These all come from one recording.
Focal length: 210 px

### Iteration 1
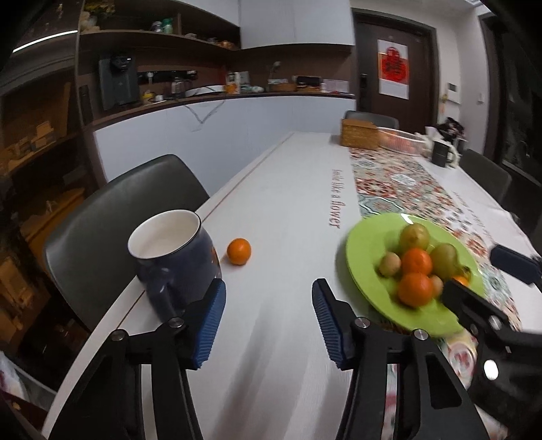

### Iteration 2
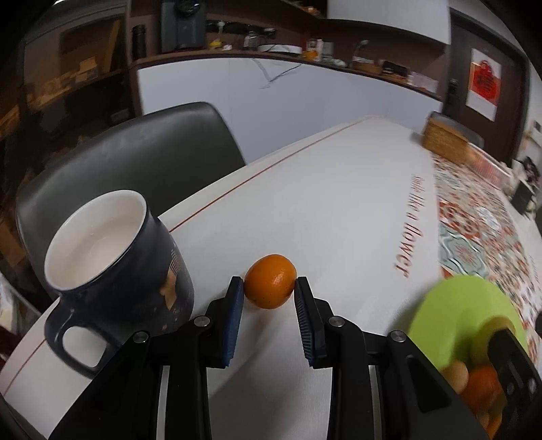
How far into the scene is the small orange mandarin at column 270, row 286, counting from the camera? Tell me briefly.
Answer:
About 11.4 centimetres from the camera.
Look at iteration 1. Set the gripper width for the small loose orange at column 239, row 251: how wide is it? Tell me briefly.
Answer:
Something like 3.1 centimetres.
